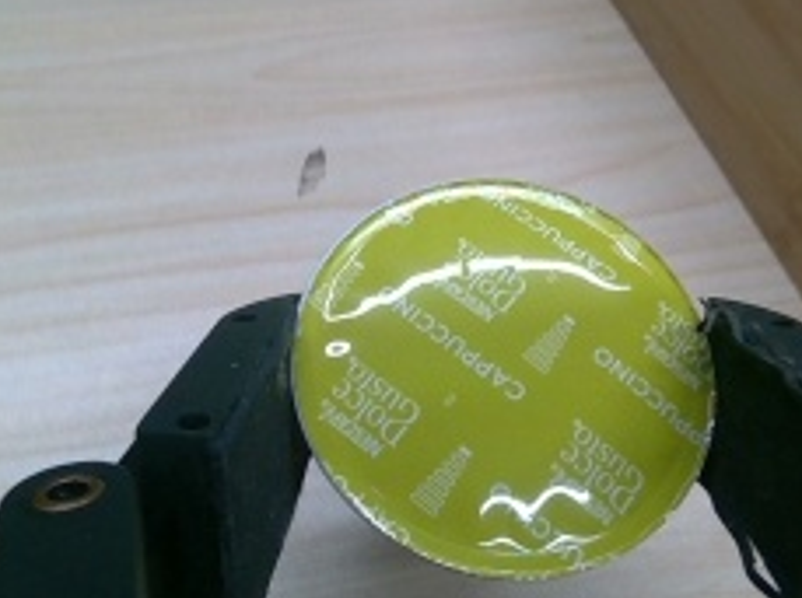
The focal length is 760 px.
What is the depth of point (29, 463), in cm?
14.6
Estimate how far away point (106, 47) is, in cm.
21.2
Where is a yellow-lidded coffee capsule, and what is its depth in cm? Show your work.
Location: (506, 379)
Endpoints: (295, 379), (712, 379)
Apparent size = 712 - 295 = 417 px
Physical size: about 4.6 cm
Depth = focal length * physical size / apparent size = 760 * 4.6 / 417 = 8.4 cm
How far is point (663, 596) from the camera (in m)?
0.144
